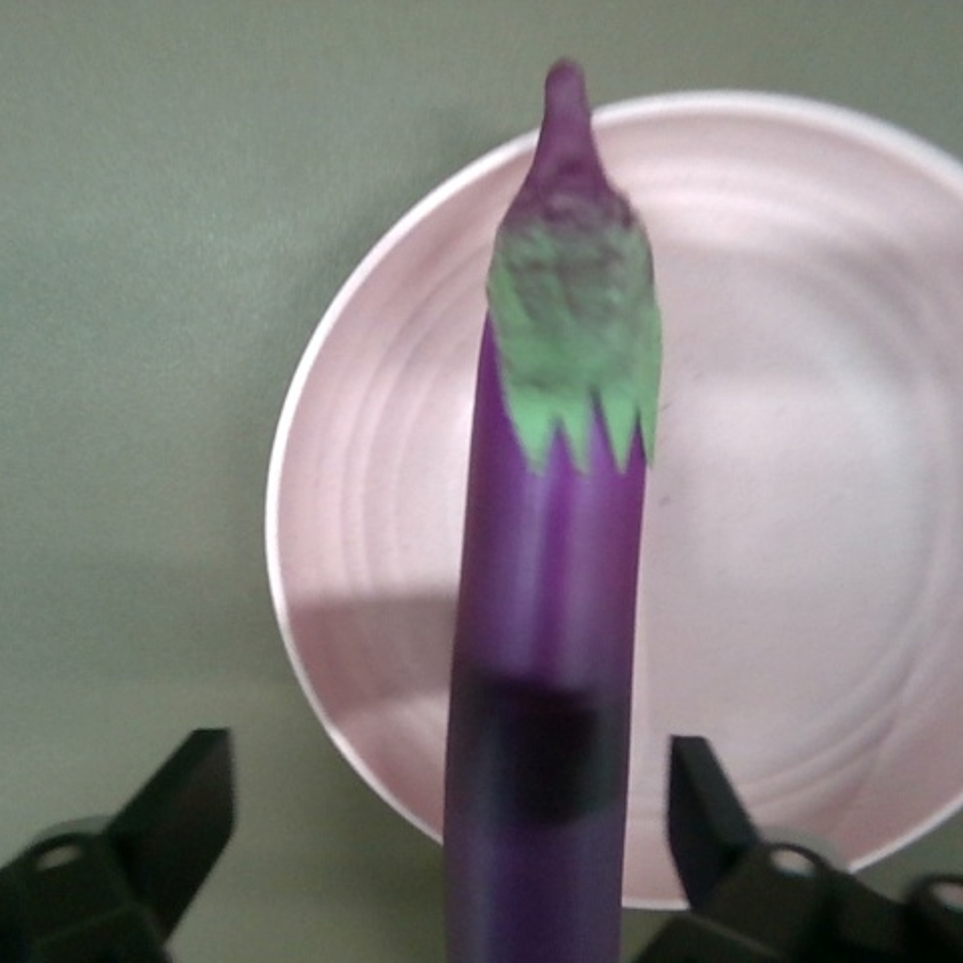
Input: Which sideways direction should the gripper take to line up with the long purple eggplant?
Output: right
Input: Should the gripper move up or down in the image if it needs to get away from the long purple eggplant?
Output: down
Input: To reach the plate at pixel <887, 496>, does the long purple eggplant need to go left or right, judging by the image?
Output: right
